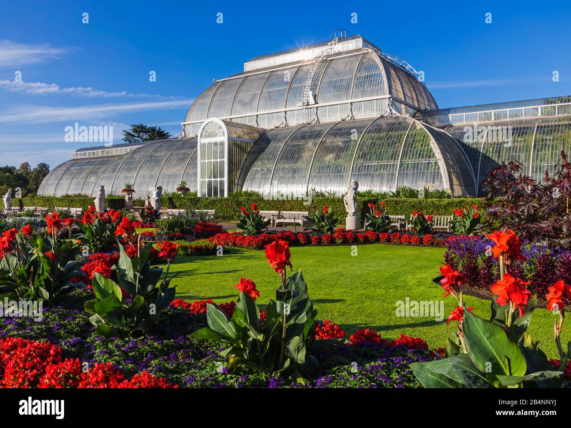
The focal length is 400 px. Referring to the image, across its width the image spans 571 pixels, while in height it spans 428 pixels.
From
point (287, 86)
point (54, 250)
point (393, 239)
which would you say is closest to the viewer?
point (54, 250)

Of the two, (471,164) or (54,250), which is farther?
(471,164)

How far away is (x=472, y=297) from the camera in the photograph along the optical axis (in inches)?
310

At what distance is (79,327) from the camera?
5409 millimetres

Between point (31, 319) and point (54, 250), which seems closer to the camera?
point (31, 319)

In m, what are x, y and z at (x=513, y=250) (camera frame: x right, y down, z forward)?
(1.82, 0.29, 3.20)

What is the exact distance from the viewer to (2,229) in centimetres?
1465

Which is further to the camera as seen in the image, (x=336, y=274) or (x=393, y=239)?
(x=393, y=239)

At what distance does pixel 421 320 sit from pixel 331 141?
24.3m

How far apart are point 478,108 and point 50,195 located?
4101cm

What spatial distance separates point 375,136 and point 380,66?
9498 millimetres

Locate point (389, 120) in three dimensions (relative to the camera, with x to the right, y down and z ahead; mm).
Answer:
(7645, -6901, 29508)

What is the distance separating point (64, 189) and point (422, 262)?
1624 inches

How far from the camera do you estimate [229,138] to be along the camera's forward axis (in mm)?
32305

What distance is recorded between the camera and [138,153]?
40670mm

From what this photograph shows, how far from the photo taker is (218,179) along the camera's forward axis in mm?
32685

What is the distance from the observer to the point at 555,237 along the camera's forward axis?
7622mm

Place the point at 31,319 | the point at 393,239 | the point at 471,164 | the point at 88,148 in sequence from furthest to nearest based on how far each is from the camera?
the point at 88,148 > the point at 471,164 > the point at 393,239 > the point at 31,319

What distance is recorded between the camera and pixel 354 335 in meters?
5.09

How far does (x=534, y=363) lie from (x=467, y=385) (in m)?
0.61

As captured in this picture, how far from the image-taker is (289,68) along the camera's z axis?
134 ft

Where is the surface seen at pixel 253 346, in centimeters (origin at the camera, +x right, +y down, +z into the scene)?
(-31, 129, 392)

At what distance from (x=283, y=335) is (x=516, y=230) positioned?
21.5 ft
